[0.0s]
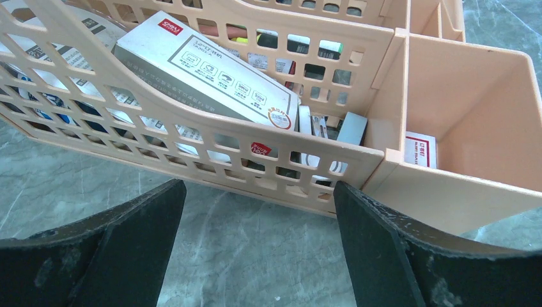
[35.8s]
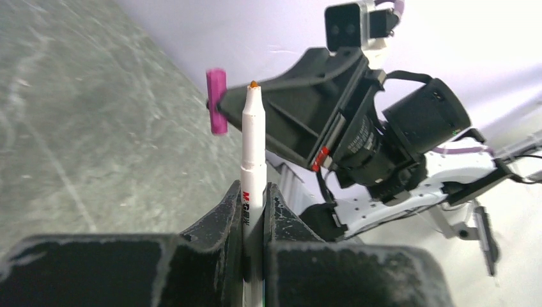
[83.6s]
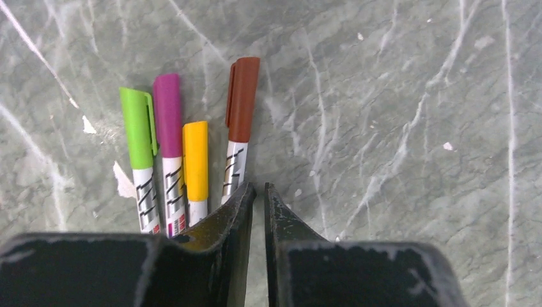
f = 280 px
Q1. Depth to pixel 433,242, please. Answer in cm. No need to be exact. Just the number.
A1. 16

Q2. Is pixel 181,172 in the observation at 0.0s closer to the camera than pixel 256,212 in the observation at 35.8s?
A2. Nope

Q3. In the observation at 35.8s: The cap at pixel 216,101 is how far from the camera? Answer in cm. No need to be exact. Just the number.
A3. 17

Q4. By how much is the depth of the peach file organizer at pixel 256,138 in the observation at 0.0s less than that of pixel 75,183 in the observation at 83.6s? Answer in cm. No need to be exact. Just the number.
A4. 3

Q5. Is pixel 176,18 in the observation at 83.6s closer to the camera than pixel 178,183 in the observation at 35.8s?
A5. Yep

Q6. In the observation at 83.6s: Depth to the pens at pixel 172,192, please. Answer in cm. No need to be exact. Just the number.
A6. 15

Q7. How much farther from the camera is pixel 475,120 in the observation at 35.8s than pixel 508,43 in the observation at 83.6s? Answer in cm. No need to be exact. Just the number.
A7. 56

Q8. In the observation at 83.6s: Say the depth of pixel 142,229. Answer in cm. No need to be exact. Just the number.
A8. 15

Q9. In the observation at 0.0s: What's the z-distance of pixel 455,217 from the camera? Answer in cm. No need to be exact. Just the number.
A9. 14

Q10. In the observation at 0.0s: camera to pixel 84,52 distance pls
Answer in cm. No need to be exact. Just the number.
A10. 11

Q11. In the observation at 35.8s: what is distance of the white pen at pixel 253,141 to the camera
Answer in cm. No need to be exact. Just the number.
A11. 10

